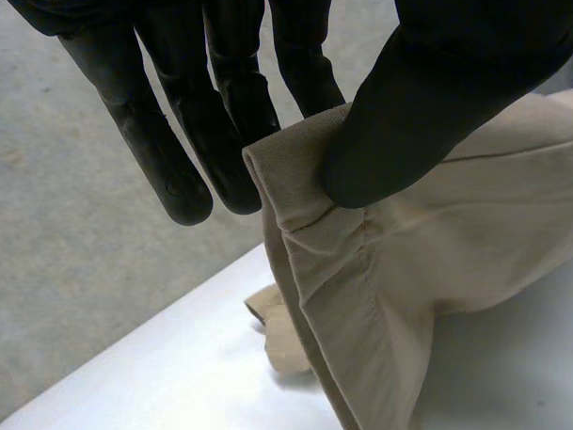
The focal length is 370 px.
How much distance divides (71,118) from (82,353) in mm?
471

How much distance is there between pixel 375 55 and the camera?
1013 millimetres

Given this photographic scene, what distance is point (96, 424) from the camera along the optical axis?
532 mm

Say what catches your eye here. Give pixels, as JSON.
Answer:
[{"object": "shorts", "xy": [454, 233]}]

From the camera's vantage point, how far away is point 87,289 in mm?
741

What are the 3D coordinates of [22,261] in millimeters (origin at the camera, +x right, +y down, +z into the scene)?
(-499, 87, 690)

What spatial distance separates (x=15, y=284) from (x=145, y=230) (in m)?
0.251

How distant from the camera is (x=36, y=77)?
68.2 centimetres

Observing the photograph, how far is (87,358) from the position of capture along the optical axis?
746mm

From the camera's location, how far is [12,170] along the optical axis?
675 millimetres

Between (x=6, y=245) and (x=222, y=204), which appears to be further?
(x=222, y=204)

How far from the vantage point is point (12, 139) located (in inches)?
26.48

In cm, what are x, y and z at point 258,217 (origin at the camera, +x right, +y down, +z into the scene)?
(-6.8, 0.7, 89.2)

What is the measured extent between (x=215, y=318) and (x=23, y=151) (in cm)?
47.4

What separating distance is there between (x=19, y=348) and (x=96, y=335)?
0.132 meters

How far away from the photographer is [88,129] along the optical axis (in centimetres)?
72.5

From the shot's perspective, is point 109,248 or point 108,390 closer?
point 108,390
